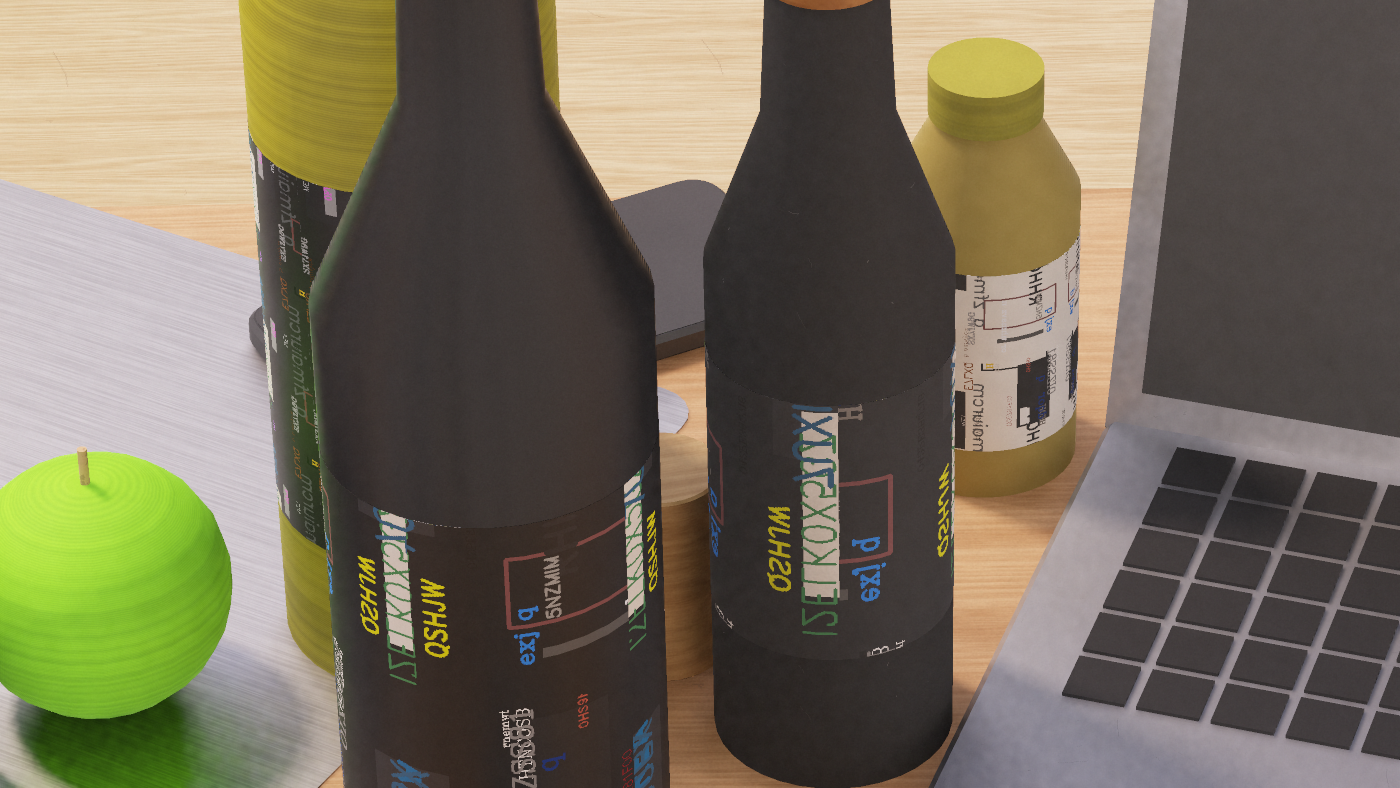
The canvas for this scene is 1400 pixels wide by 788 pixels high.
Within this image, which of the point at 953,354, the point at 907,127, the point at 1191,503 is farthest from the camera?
the point at 907,127

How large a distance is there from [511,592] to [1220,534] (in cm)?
27.7

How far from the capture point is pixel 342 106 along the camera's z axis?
1300 millimetres

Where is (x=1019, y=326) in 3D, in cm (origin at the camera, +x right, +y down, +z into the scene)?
(8.3, -1.8, 143.4)

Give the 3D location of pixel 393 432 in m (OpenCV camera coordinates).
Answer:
(-0.066, 0.008, 1.192)

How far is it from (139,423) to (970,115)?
252 millimetres

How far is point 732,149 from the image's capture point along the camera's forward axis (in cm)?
317.2

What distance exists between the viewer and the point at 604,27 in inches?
129.44

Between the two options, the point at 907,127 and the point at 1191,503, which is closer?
the point at 1191,503

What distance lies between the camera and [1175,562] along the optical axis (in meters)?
1.416

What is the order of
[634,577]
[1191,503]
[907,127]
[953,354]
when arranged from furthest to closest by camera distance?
[907,127], [1191,503], [953,354], [634,577]

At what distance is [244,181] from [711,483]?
1840mm

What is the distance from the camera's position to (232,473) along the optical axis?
1479mm

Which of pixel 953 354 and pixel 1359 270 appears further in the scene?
pixel 1359 270

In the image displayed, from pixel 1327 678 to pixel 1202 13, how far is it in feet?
0.599

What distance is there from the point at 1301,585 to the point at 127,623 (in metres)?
0.298

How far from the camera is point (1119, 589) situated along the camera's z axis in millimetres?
1407

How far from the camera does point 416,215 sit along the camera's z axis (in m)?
1.176

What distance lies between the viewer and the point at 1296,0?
4.685 ft

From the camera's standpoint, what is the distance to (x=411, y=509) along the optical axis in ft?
3.944

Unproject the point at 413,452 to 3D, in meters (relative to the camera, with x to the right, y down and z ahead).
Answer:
(-0.062, 0.013, 1.193)

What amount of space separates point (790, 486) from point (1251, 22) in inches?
8.18

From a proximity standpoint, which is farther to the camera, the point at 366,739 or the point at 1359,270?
the point at 1359,270
